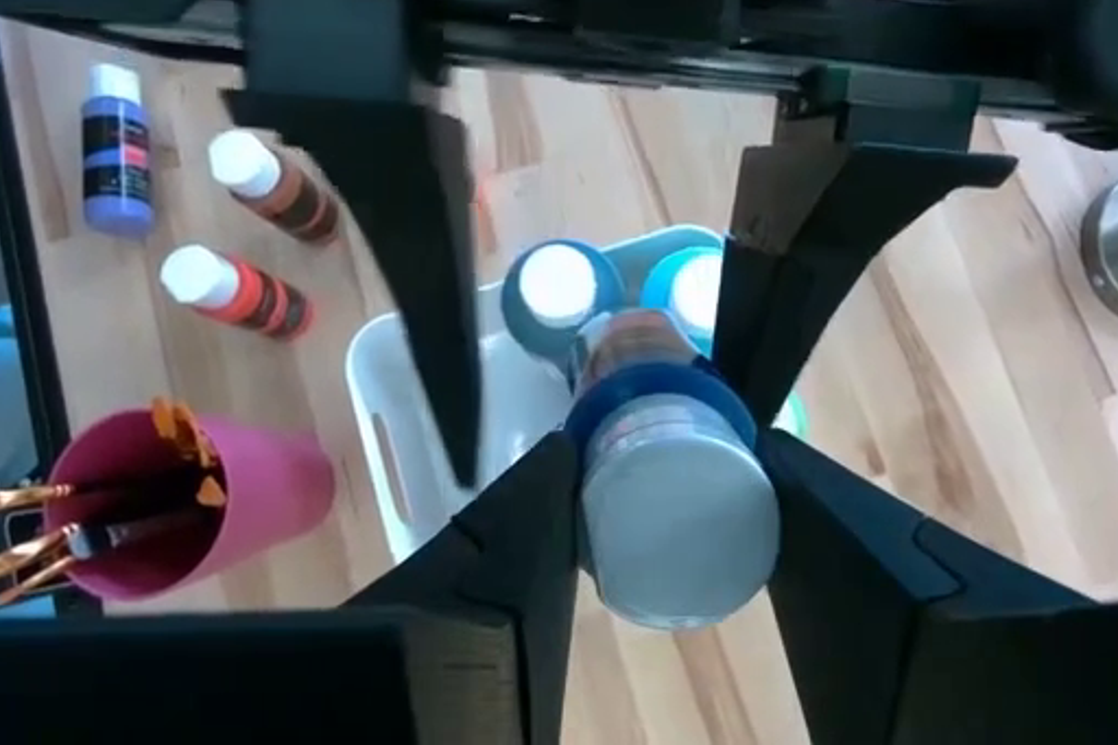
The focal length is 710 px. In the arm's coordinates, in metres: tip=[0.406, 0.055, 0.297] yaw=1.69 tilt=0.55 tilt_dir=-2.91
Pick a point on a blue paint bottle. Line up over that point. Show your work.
Blue paint bottle: at (662, 472)
Where the gripper would land: (684, 466)
Error right in the picture ≈ -0.003 m
Error up in the picture ≈ -0.002 m
Picture right, in the arm's axes = (cos(yaw), sin(yaw)) = (cos(1.69), sin(1.69)) = (-0.119, 0.993)
Picture up, in the arm's axes = (-sin(yaw), cos(yaw)) = (-0.993, -0.119)
Move = error right × picture right + error up × picture up = -0.003 × (-0.119, 0.993) + (-0.002) × (-0.993, -0.119) = (0.002, -0.003) m
New position = tip + move = (0.406, 0.055) + (0.002, -0.003) = (0.408, 0.052) m
Length of the move = √(0.002² + (-0.003)²) = 0.004 m
Lined up to begin with (within 0.02 m)? 0.004 < 0.02, so yes
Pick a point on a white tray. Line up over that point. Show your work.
White tray: at (389, 396)
Where the gripper would land: (684, 466)
Error right in the picture ≈ -0.148 m
Error up in the picture ≈ 0.042 m
Picture right, in the arm's axes = (cos(yaw), sin(yaw)) = (cos(1.69), sin(1.69)) = (-0.119, 0.993)
Picture up, in the arm's axes = (-sin(yaw), cos(yaw)) = (-0.993, -0.119)
Move = error right × picture right + error up × picture up = -0.148 × (-0.119, 0.993) + 0.042 × (-0.993, -0.119) = (-0.024, -0.152) m
New position = tip + move = (0.406, 0.055) + (-0.024, -0.152) = (0.382, -0.097) m
Length of the move = √((-0.024)² + (-0.152)²) = 0.154 m
Lined up to begin with (within 0.02 m)? 0.154 ≥ 0.02, so no
